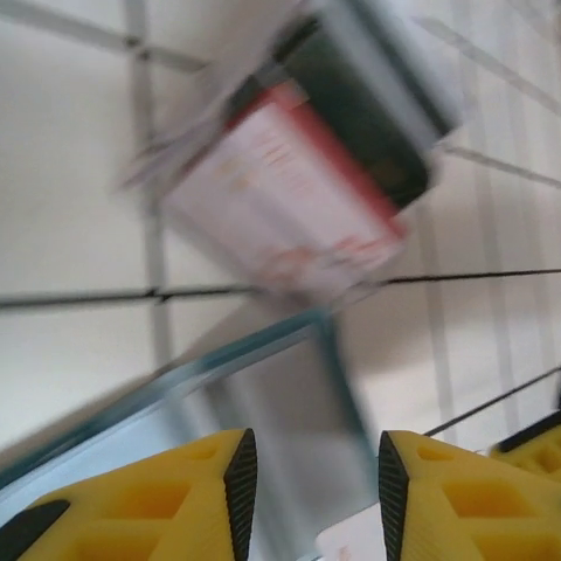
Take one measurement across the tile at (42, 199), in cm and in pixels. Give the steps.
Physical size ≈ 9.0 cm
Opposite edges: (42, 34), (42, 290)
Size in pixels = 290 - 34 = 256 px
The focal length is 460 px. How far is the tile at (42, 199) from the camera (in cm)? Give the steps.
Distance = focal length * physical size / size in pixels = 460 * 9.0 / 256 = 16.2 cm
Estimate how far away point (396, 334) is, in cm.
28.5
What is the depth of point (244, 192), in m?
0.176
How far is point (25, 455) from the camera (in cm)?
14.4
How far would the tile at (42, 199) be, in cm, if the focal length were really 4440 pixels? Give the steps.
Distance = focal length * physical size / size in pixels = 4440 * 9.0 / 256 = 156.1 cm
